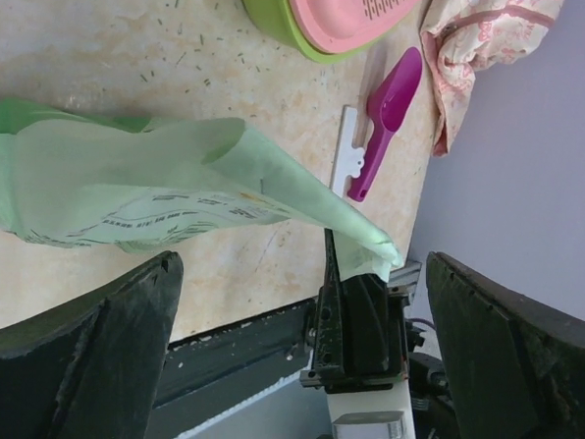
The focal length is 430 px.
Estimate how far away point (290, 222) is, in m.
0.56
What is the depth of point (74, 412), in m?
0.08
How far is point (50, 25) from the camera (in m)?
0.29
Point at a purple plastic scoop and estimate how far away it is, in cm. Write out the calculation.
Pixel: (389, 101)
Edge pixels: (368, 115), (398, 130)
Size in pixels = sqrt((398 - 368)**2 + (130 - 115)**2) = 34 px
Real size ~ 5.1 cm
Depth = focal length * real size / size in pixels = 430 * 5.1 / 34 = 64.5 cm
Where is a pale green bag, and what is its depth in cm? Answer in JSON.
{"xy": [149, 181], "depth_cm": 17.8}
